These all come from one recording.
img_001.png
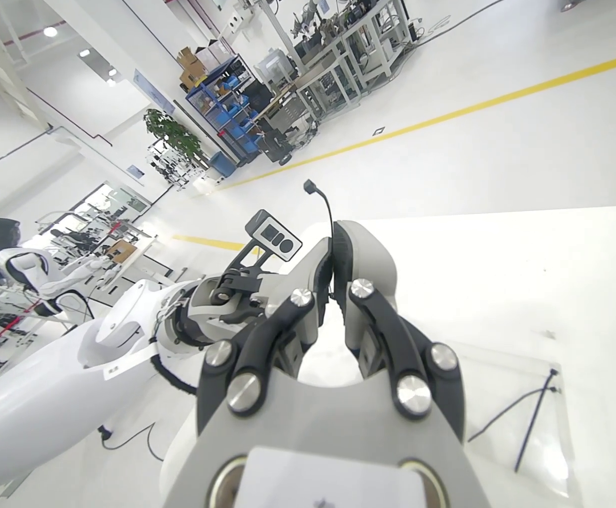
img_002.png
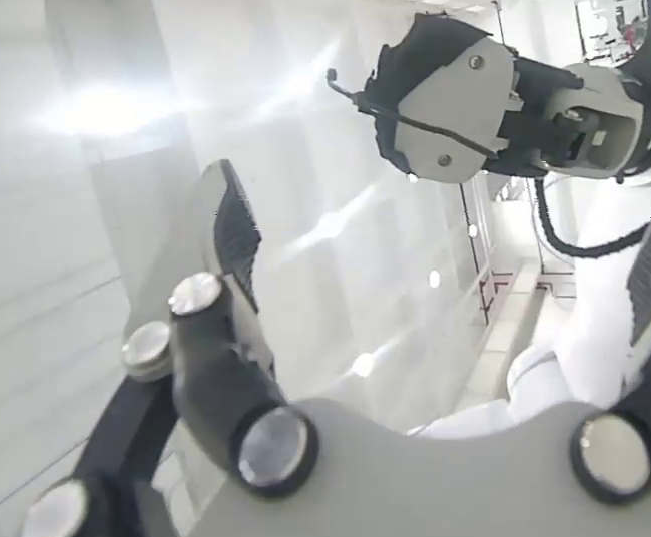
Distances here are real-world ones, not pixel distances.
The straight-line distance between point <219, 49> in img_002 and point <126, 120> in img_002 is 1.14 m.
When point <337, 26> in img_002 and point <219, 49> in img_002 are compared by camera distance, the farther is point <337, 26> in img_002.
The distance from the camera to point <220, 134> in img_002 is 4.83 m.
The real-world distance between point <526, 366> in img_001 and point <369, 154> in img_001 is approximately 2.26 m.
